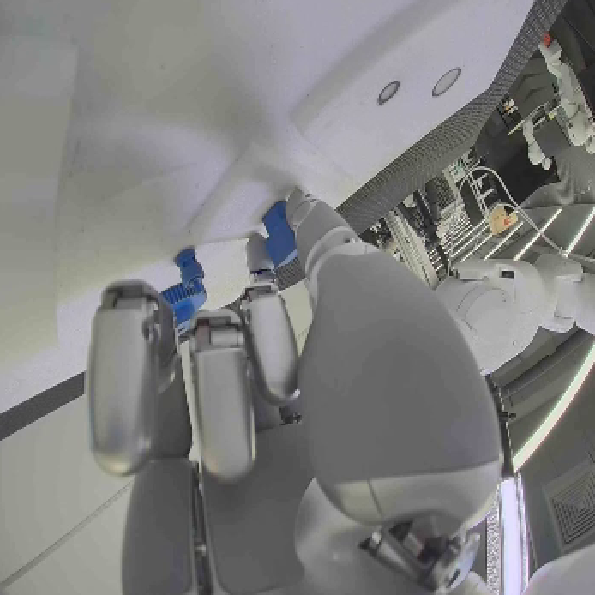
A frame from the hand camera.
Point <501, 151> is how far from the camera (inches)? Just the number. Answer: 75.7
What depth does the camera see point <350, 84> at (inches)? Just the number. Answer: 3.0
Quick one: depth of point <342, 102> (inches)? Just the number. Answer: 3.3
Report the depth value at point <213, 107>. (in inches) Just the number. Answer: 2.4
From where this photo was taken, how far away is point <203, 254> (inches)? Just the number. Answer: 5.6
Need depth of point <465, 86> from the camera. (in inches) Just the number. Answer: 4.5
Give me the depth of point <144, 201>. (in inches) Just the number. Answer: 2.9
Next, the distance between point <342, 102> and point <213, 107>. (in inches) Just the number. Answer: 2.1
